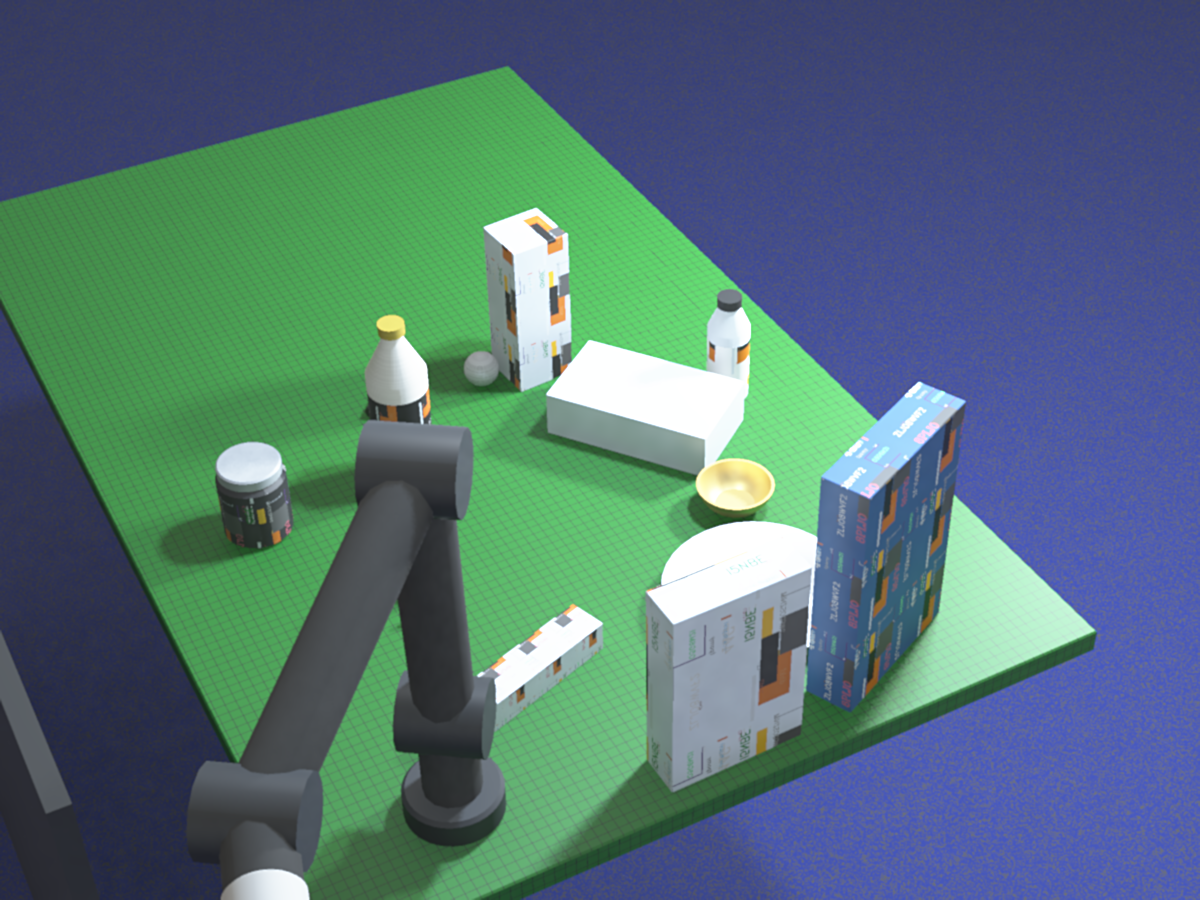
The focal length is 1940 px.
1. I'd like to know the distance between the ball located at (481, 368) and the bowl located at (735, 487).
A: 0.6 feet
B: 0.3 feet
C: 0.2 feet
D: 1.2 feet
D
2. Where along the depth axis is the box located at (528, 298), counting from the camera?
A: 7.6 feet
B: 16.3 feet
A
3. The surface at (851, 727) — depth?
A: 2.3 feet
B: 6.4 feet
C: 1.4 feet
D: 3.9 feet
B
